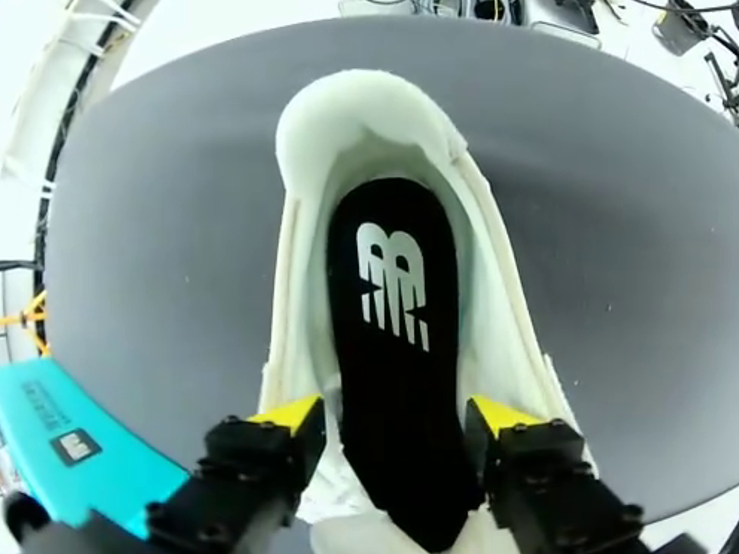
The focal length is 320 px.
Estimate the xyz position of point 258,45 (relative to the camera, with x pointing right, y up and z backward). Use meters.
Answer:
(-0.100, 0.201, -0.205)

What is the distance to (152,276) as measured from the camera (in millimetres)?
225

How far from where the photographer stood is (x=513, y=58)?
0.535ft

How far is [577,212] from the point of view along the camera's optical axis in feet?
0.516

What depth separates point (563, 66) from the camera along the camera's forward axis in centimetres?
15.5

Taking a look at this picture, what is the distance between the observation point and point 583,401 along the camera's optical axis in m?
0.156

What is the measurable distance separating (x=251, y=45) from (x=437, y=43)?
0.527 feet

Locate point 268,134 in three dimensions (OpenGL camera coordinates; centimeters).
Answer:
(-7.2, 10.1, -19.9)

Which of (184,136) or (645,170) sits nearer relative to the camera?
(645,170)

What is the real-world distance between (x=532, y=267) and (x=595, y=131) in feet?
0.355

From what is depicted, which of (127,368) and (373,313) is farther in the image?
(127,368)

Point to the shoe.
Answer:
(355, 131)

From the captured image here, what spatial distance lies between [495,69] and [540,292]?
152mm

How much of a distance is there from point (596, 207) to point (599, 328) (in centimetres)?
7.6

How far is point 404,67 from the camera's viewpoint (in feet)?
0.587

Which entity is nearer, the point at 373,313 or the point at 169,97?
the point at 373,313

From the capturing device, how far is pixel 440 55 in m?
0.174

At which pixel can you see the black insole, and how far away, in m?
(397,370), 0.140 m

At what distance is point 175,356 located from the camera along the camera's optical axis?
0.722 feet
